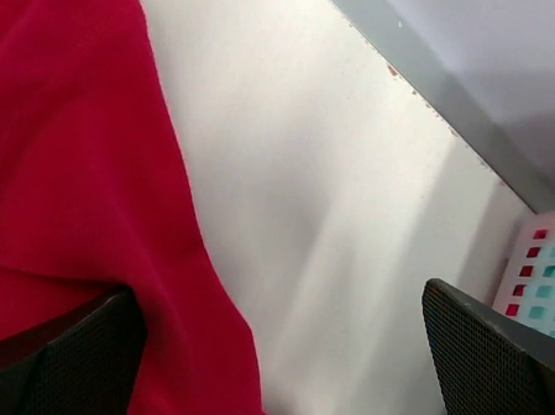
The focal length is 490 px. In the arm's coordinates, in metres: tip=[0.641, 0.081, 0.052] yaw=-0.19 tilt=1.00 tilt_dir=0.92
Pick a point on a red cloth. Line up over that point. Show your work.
Red cloth: pixel (41, 188)
Spot straight below the gripper: (240, 277)
Offset right in the image ≈ -0.065 m
Offset up in the image ≈ 0.028 m
Image right, in the arm's axes = (cos(yaw), sin(yaw)) = (cos(-0.19), sin(-0.19)) = (0.982, -0.189)
Image up, in the arm's axes = (-sin(yaw), cos(yaw)) = (0.189, 0.982)
Move = offset right × image right + offset up × image up = -0.065 × (0.982, -0.189) + 0.028 × (0.189, 0.982) = (-0.059, 0.040) m
Goal = tip + move = (0.641, 0.081) + (-0.059, 0.040) = (0.582, 0.121) m
Distance to move = √((-0.059)² + 0.040²) = 0.071 m
Lined up before the move (within 0.02 m)? 0.071 ≥ 0.02, so no
